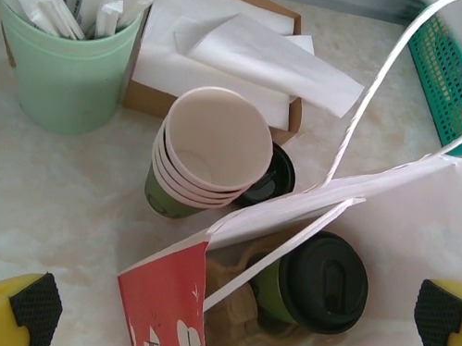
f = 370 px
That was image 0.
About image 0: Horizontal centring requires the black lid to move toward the left.
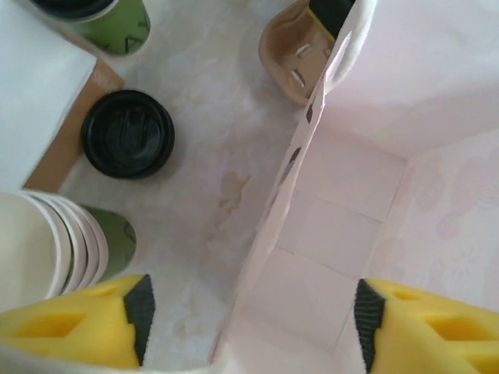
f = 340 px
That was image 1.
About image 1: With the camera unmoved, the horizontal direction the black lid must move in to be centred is right.
